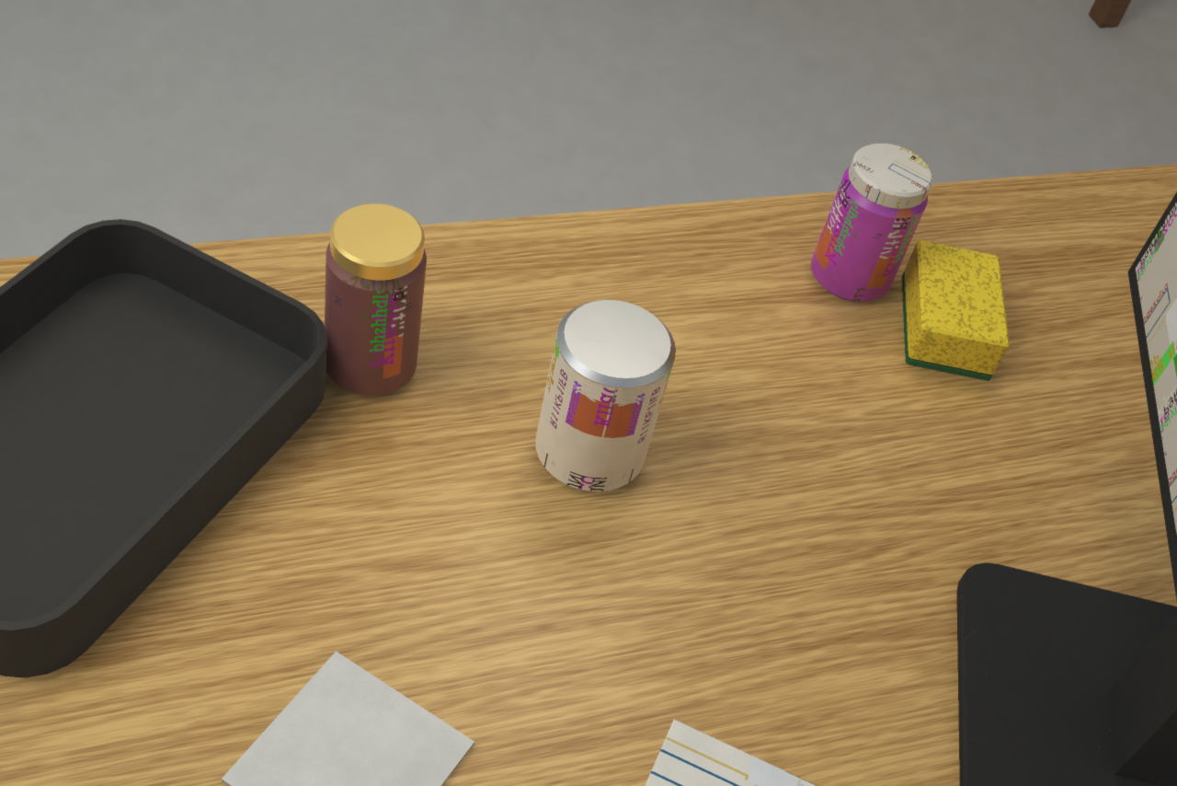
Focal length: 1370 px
Q1. Need depth of point [60, 349] from the camera.
A1. 90.2 centimeters

Q2. dist the jar seen at [872, 222] to the tile seen at [351, 737]?
A2. 52.0 centimeters

Q3. Less than 60 centimeters between the lens and point [322, 264]? Answer yes or no.
A3. no

Q4. Need depth of the can seen at [603, 394] from the camera.
A4. 82.2 centimeters

Q5. What's the 3D distance point [757, 79] to the can seen at [603, 394]?
A5. 167.9 centimeters

Q6. The jar seen at [872, 222] nearer to the lens than the tile seen at [351, 737]? Answer yes or no.
A6. no

Q7. What depth does the camera see point [702, 167] at?
A7. 219.6 centimeters

